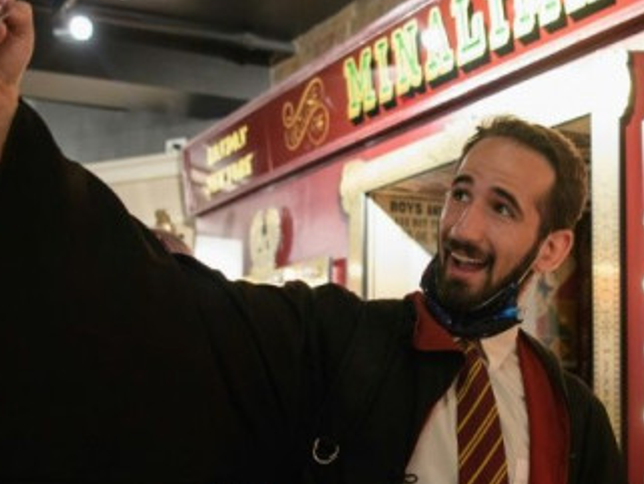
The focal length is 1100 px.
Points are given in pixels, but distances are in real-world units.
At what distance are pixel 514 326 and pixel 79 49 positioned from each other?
6.56 meters

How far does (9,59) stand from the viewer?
1418mm

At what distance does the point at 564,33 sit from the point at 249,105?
336 centimetres

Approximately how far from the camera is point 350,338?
1.70 meters

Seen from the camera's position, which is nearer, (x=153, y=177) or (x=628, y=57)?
(x=628, y=57)

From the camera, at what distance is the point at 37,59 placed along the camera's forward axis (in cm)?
778

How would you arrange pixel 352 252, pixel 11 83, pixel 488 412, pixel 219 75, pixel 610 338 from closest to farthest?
pixel 11 83 < pixel 488 412 < pixel 610 338 < pixel 352 252 < pixel 219 75

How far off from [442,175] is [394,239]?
579mm

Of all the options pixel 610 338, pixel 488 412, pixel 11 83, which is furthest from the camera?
pixel 610 338

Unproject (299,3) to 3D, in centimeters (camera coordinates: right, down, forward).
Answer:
(-13, -156, 746)

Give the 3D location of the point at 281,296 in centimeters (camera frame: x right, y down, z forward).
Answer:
(-6, 8, 170)

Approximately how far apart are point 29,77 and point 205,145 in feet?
4.03

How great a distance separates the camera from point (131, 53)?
813 centimetres

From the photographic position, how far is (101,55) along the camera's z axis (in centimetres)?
800

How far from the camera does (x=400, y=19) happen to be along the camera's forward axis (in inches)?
197

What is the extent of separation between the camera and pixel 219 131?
750cm

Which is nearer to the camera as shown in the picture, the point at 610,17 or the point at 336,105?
the point at 610,17

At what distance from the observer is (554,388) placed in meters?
1.86

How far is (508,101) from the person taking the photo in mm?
4191

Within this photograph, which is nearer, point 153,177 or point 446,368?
point 446,368

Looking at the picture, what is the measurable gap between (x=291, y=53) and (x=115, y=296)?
688 cm

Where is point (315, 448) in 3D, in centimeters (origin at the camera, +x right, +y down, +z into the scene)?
(-1, 31, 163)

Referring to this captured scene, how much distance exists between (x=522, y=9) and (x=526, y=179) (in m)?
2.31
